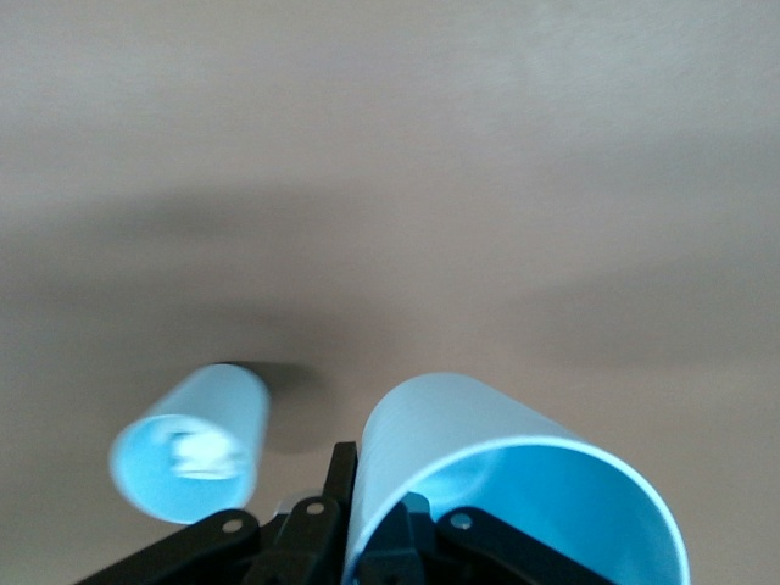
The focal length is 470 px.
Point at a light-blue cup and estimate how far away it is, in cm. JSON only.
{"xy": [185, 462], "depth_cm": 26.5}
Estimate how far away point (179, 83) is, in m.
0.28
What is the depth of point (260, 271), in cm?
31.8
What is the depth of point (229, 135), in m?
0.29
